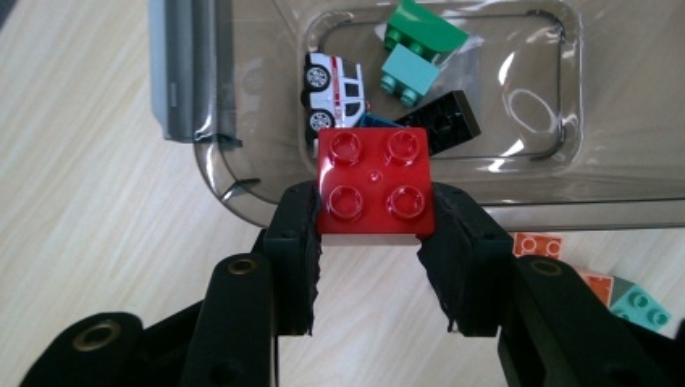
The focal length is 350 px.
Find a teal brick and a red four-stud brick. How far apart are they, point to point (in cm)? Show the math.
Teal brick: pixel (409, 73), depth ~ 21.5 cm
Red four-stud brick: pixel (374, 184), depth ~ 10.1 cm
Offset across the image ~ 7.8 cm
Depth offset = 21.5 - 10.1 = 11.4 cm
Distance = sqrt(offset across the image**2 + depth offset**2) = sqrt(7.8**2 + 11.4**2) = 13.8 cm
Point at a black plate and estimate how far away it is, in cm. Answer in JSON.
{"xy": [440, 121], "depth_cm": 22.4}
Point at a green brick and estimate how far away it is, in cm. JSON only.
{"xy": [424, 28], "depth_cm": 21.4}
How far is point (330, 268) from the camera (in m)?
0.260
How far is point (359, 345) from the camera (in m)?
0.260
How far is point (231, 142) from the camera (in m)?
0.141
